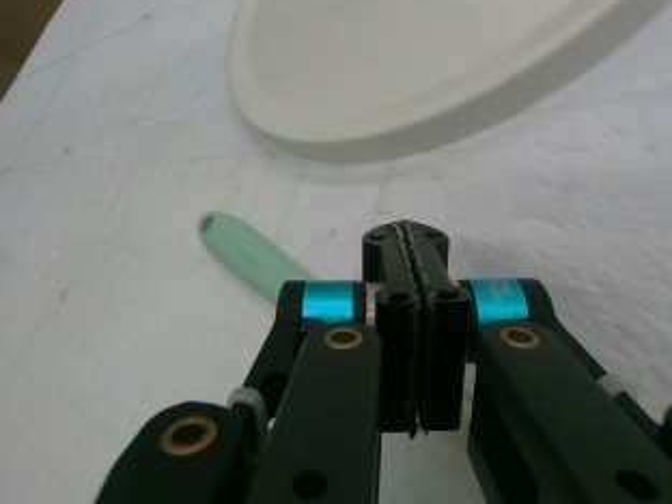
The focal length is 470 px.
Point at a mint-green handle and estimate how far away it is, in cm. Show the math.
Position in the image: (238, 244)
Endpoints: (237, 273), (266, 237)
Size in pixels = √((266 − 237)² + (273 − 237)²) = 46 px
Physical size ≈ 1.6 cm
Depth = focal length × physical size / size in pixels = 470 × 1.6 / 46 = 16.3 cm
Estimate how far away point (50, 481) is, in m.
0.184
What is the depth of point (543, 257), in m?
0.109
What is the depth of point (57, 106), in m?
0.403
